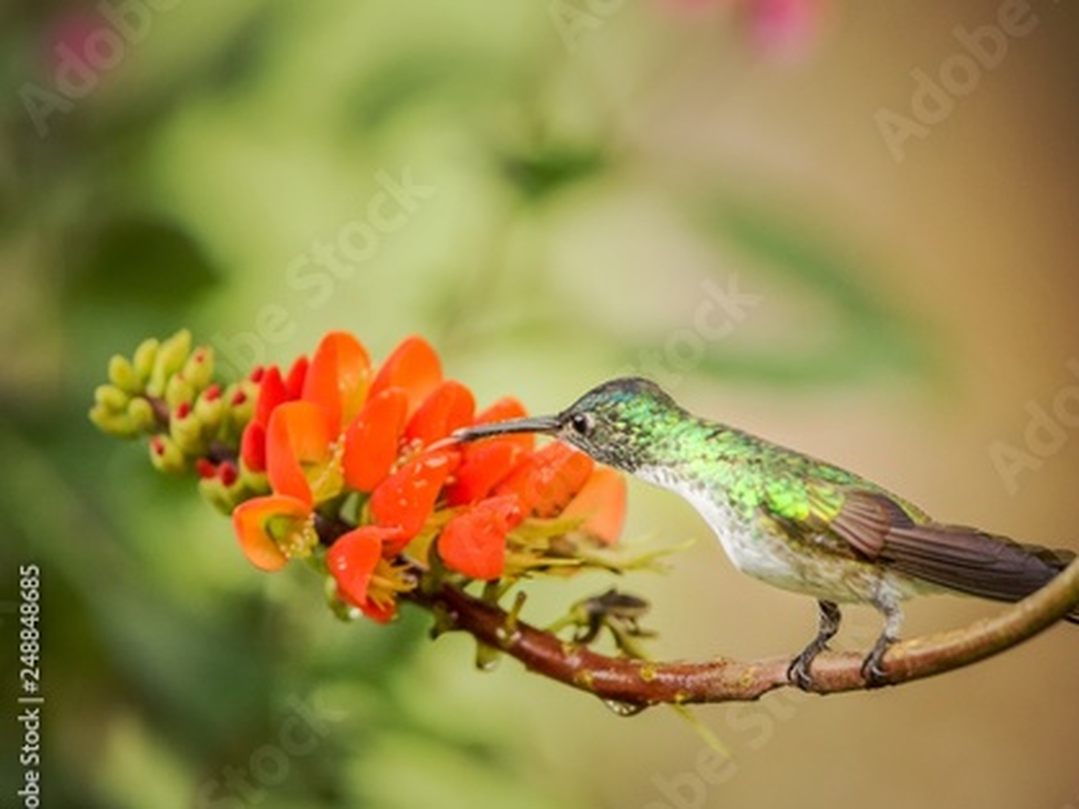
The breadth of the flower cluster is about 1.6 inches.
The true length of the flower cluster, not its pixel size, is 3.3 inches.
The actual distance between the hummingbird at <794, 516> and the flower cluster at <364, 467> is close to 2.8 inches.
